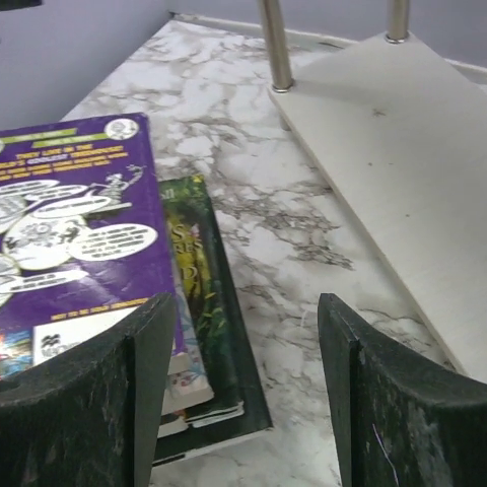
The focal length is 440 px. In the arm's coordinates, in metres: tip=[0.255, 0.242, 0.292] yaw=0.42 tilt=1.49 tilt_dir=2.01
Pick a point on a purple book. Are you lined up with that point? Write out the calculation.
Purple book: at (62, 259)
Where the gripper would land if it went straight down: (321, 453)
Offset right in the picture ≈ -0.117 m
Offset up in the picture ≈ 0.066 m
Picture right, in the arm's axes = (cos(yaw), sin(yaw)) = (cos(0.42), sin(0.42)) = (0.913, 0.408)
Picture up, in the arm's axes = (-sin(yaw), cos(yaw)) = (-0.408, 0.913)
Move = offset right · picture right + offset up · picture up = -0.117 · (0.913, 0.408) + 0.066 · (-0.408, 0.913) = (-0.134, 0.013) m
Goal = tip + move = (0.255, 0.242) + (-0.134, 0.013) = (0.121, 0.255) m
Length of the move = √((-0.134)² + 0.013²) = 0.135 m
Lined up (within 0.02 m)? 0.135 ≥ 0.02, so no
